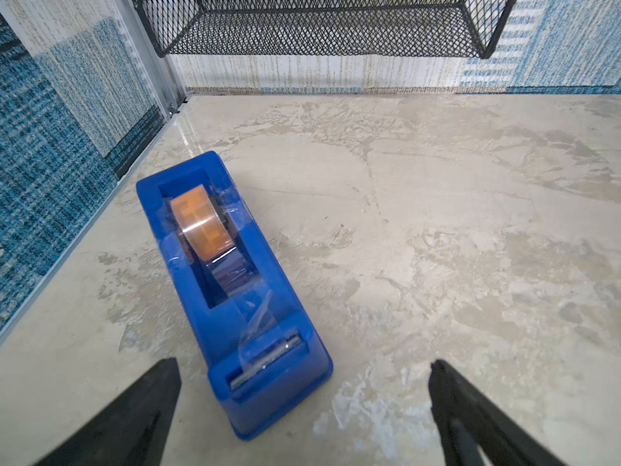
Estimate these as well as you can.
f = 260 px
How far is the spot at pixel (382, 416) from me, looking through this camera?
=> Around 14.6 centimetres.
How far is the spot at pixel (511, 205) from me, looking through this camera?
=> Around 23.0 centimetres.
Q: distance between the spot at pixel (3, 142) and the spot at pixel (73, 368)?
=> Around 20.7 centimetres.
Tell me the distance between the camera and the spot at pixel (610, 385).
=> Around 15.2 centimetres.
What distance separates the spot at pixel (477, 375) from the camera?
=> Around 15.6 centimetres.
Give me the range from the camera to the spot at pixel (99, 79).
=> Around 30.8 centimetres.
Answer this for the image: the spot at pixel (3, 142) closer to the camera than the spot at pixel (73, 368)? Yes or no?
=> No.
